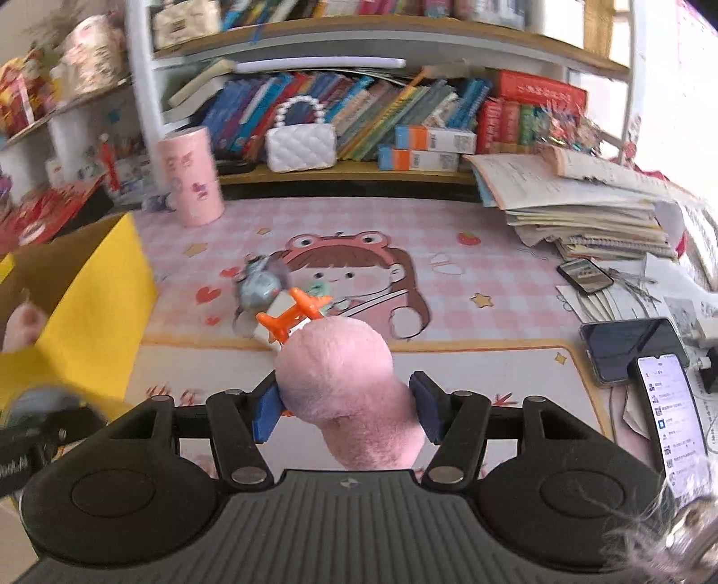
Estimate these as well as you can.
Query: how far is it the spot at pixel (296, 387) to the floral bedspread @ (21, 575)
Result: floral bedspread not visible
Query: Taking 0.7 in as the threshold, is the spot at pixel (304, 536) beyond it from the camera? Return a boolean.
Result: true
Query: For this image, determine the depth of the spot at pixel (213, 216).
Result: approximately 21.0 in
Query: Depth reading at the pink fluffy toy @ (346, 387)?
Result: approximately 4.3 in
Query: Tell me how far into the scene the bookshelf @ (359, 112) sits, measured from the camera.
Result: approximately 22.2 in
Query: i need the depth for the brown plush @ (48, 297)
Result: not in the image
